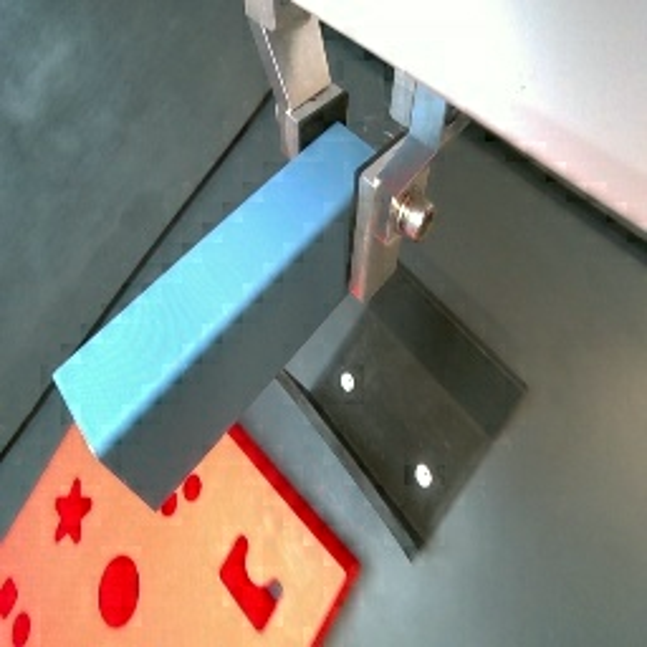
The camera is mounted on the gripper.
Pixel column 509, row 49 sits 6.1 centimetres from the camera.
The scene depth at pixel column 291, row 453 is 31.6 centimetres.
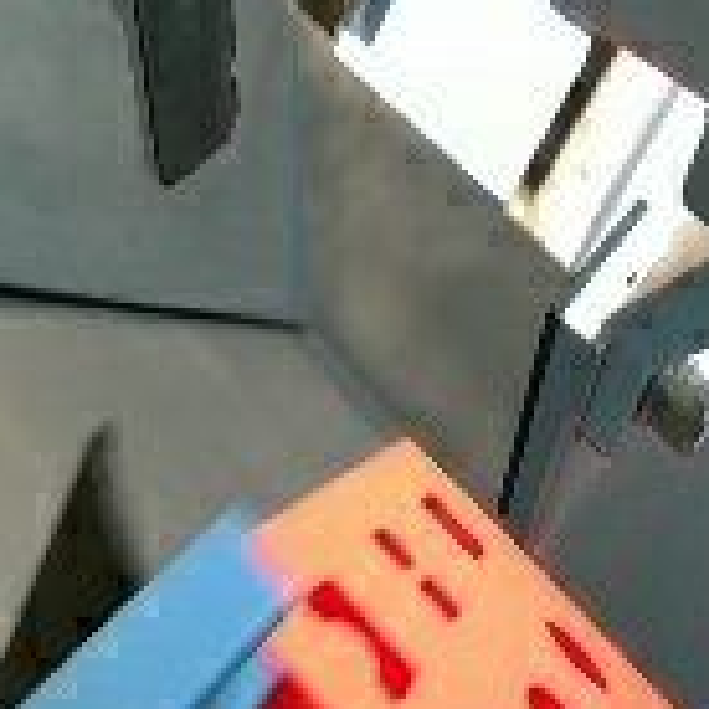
Pixel column 290, row 346 sits 60.2 centimetres from the camera.
The scene depth at pixel column 362, row 141 is 66.6 centimetres.
